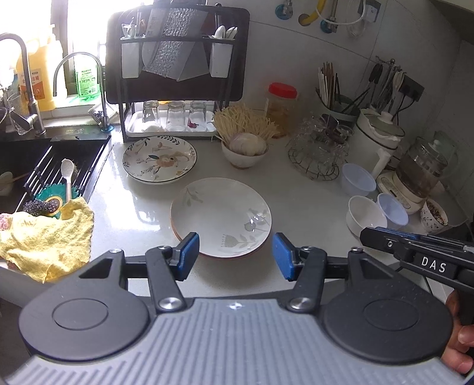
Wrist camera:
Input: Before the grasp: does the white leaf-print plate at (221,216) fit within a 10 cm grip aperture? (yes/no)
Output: no
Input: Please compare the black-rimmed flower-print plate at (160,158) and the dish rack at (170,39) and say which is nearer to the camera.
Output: the dish rack
